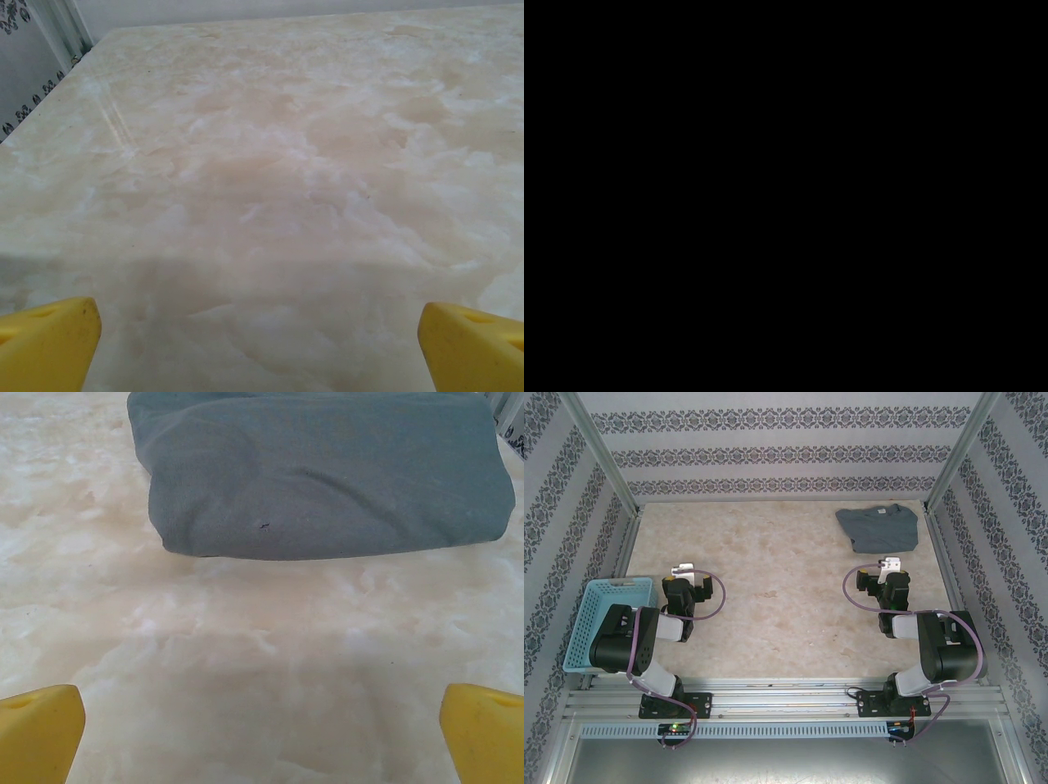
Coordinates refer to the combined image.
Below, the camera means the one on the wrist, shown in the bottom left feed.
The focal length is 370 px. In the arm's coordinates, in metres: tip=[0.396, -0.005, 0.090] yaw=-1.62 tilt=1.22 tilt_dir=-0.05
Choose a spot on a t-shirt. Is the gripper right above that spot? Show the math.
T-shirt: at (322, 464)
Going straight down, the gripper lands at: (262, 782)
Offset right in the image ≈ 0.037 m
Offset up in the image ≈ 0.163 m
Image right, in the arm's axes = (cos(yaw), sin(yaw)) = (cos(-1.62), sin(-1.62)) = (-0.049, -0.999)
Image up, in the arm's axes = (-sin(yaw), cos(yaw)) = (0.999, -0.049)
Move = offset right × image right + offset up × image up = 0.037 × (-0.049, -0.999) + 0.163 × (0.999, -0.049) = (0.161, -0.045) m
New position = tip + move = (0.396, -0.005) + (0.161, -0.045) = (0.557, -0.050) m
Length of the move = √(0.161² + (-0.045)²) = 0.167 m
Lined up (within 0.02 m)? 0.167 ≥ 0.02, so no
